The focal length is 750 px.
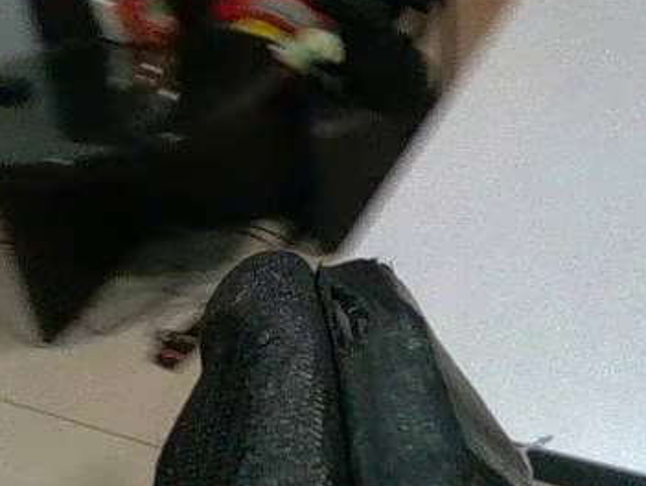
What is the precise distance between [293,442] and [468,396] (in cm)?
1.8

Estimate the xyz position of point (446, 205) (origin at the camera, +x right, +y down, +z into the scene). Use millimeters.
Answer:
(72, -23, 455)

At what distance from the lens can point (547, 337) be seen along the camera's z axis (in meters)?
0.352

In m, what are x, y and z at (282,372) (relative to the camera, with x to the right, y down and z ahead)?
(-0.004, 0.012, 0.067)

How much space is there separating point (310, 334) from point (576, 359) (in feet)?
0.957

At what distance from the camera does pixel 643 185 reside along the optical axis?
45.5cm

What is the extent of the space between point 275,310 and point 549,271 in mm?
339

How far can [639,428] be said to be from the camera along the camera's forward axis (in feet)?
1.003

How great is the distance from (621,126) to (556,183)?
0.300 ft

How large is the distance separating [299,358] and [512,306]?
317 millimetres

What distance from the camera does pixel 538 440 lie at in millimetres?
305

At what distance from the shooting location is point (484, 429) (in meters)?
0.067

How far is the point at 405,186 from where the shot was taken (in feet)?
1.568

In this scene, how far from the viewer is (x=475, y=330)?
0.360 meters

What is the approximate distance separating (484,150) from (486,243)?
11.2 cm

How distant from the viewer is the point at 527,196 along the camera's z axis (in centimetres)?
45.7

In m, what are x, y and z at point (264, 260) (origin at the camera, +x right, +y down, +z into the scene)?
(-0.007, 0.002, 0.090)

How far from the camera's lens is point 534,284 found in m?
0.385
